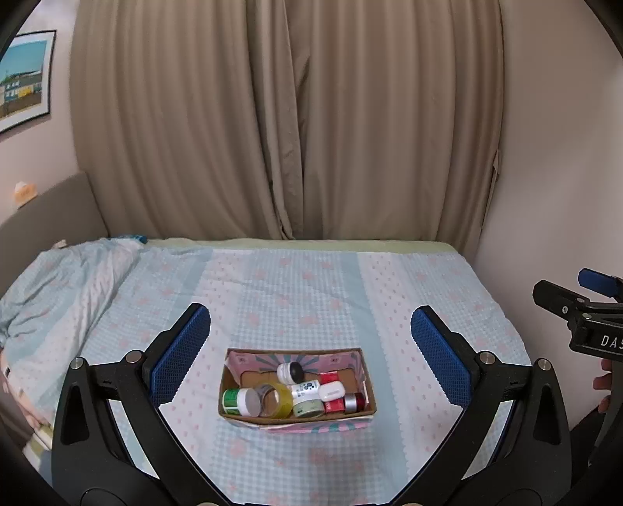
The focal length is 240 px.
### Give a pixel on a silver cap, and its distance along the optical axis in cm. Don't guess: give "not visible" if it isn't shown.
<348, 403>, 41 cm

### The spot at <180, 234> and the spot at <342, 113>: which is further from the camera?
the spot at <180, 234>

### What depth would a depth sensor at the camera report for the spot at <504, 331>? Roughly is fine.
57 cm

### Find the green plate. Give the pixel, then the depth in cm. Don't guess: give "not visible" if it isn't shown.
not visible

### Give a pixel on a small white case, and its distance along the optical axis in cm. Don't guess: give "not visible" if it isn't shown.
<332, 390>, 44 cm

